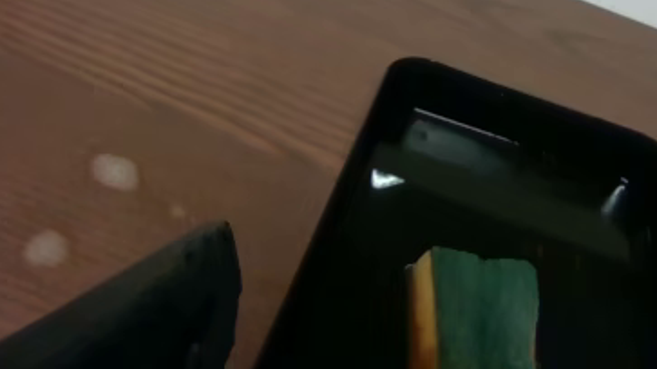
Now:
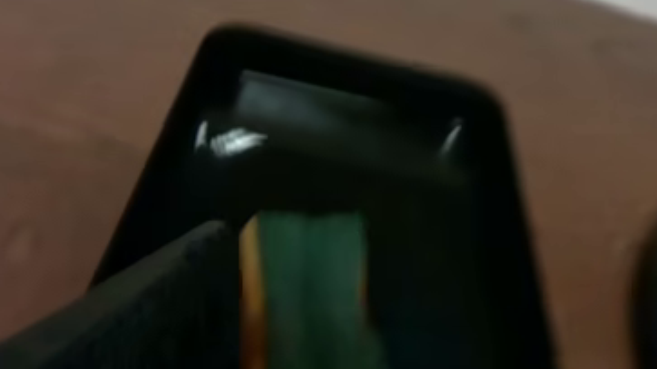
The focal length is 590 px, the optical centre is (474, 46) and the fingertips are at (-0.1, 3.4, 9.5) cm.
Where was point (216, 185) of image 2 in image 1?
[389, 216]
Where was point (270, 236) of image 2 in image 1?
[445, 273]
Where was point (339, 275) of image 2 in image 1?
[514, 324]
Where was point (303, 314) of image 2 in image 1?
[478, 357]
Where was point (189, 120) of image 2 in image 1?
[368, 149]
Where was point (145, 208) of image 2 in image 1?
[331, 227]
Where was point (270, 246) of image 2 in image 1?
[444, 283]
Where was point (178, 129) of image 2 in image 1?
[360, 156]
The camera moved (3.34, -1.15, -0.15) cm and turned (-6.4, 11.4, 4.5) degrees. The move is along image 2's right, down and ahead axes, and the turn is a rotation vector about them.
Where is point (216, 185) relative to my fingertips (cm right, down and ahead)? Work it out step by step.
Same point in image 1: (389, 216)
Lens distortion: small
With the camera's turn undone = (389, 216) rotated by (6.4, -11.4, -4.5) degrees = (280, 164)
Parallax in x = 280 - 216 = 64 px
Pixels from centre = 280 - 474 = -194 px
Depth = (focal length · move right - pixels from centre · move ahead) / parallax = (590 · 3.34 - (-194) · (-0.15)) / 64 = (1970.6 - 29.1) / 64 = 1941.5 / 64 = 30.3 cm
Right of the camera ≈ -13.4 cm
Down from the camera ≈ 7.2 cm
From the fingertips = (right, down, depth) - fingertips = (-13.4, 7.2, 30.3) - (-0.1, 3.4, 9.5) = (-13.3, 3.8, 20.8) cm
Between the fingers? no
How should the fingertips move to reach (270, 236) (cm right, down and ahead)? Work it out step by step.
Same point in image 1: (445, 273)
Lens distortion: small
With the camera's turn undone = (445, 273) rotated by (6.4, -11.4, -4.5) degrees = (343, 211)
Parallax in x = 343 - 270 = 73 px
Pixels from centre = 343 - 474 = -131 px
Depth = (focal length · move right - pixels from centre · move ahead) / parallax = (590 · 3.34 - (-131) · (-0.15)) / 73 = (1970.6 - 19.65) / 73 = 1950.95 / 73 = 26.7 cm
Right of the camera = (x - centre x) · depth / focal length = (270 - 474) · 26.7 / 590 = -9.2 cm
Down from the camera = (y - centre y) · depth / focal length = (236 - 46) · 26.7 / 590 = 8.6 cm
From the fingertips = (right, down, depth) - fingertips = (-9.2, 8.6, 26.7) - (-0.1, 3.4, 9.5) = (-9.1, 5.2, 17.2) cm
Between the fingers? no
